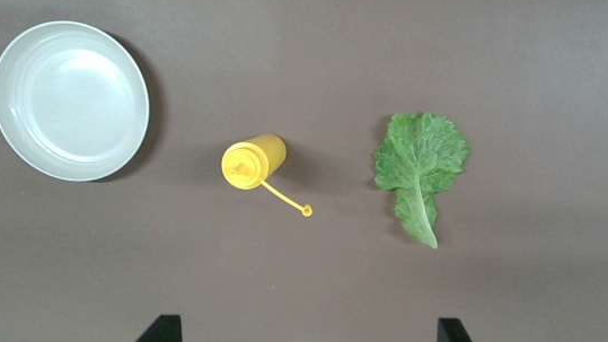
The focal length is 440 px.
Operator: In a pixel editor, which arrow, left or right, would you hold to drag a marker placed on the green lettuce leaf over to the yellow squeeze bottle at (x=250, y=160)? Format: JSON
Robot: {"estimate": "left"}
Operator: Suppose the green lettuce leaf is pushed on its right side, camera view. Does it slide toward the yellow squeeze bottle at (x=250, y=160)? Format: JSON
Robot: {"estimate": "yes"}
